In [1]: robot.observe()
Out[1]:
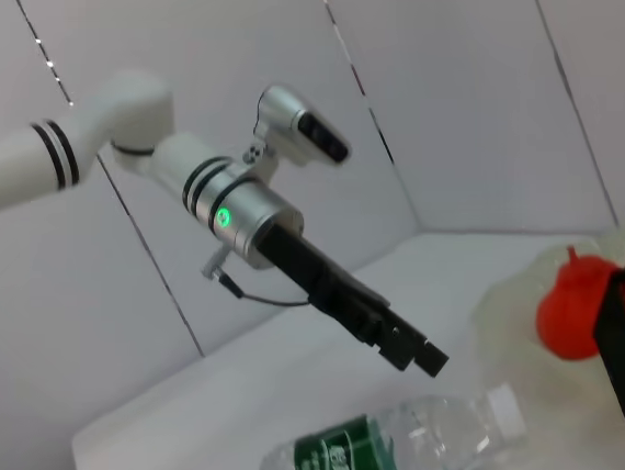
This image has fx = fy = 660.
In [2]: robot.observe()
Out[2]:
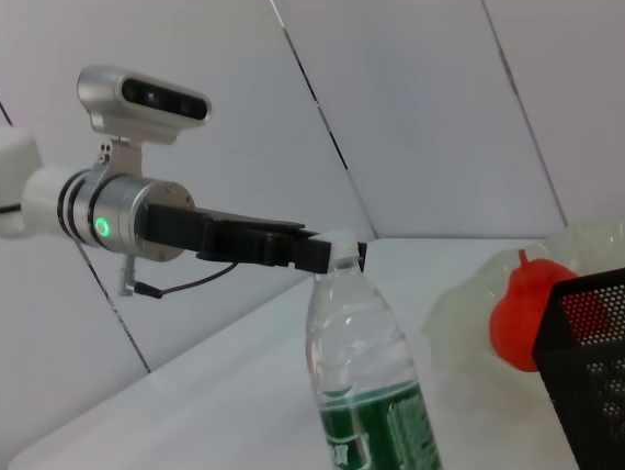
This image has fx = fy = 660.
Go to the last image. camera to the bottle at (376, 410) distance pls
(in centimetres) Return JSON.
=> {"answer_cm": 35.6}
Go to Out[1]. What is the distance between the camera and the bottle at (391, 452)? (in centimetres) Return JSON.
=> {"answer_cm": 42.6}
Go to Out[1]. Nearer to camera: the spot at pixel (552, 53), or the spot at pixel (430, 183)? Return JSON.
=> {"answer": "spot at pixel (552, 53)"}
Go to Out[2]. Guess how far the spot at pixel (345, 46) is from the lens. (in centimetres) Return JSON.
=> {"answer_cm": 88.7}
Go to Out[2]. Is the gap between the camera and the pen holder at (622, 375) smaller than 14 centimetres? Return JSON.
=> {"answer": false}
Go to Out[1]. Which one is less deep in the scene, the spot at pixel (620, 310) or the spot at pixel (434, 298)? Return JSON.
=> {"answer": "spot at pixel (620, 310)"}
